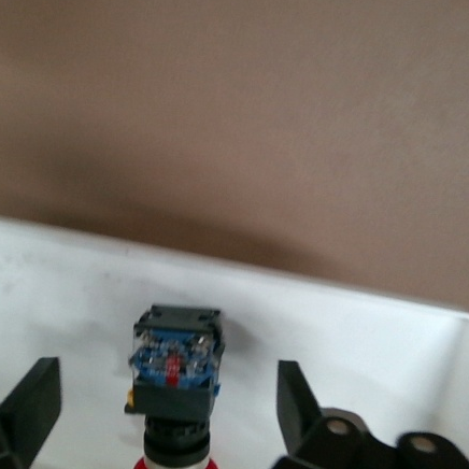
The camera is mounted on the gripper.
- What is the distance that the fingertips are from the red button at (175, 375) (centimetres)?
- 1.0 centimetres
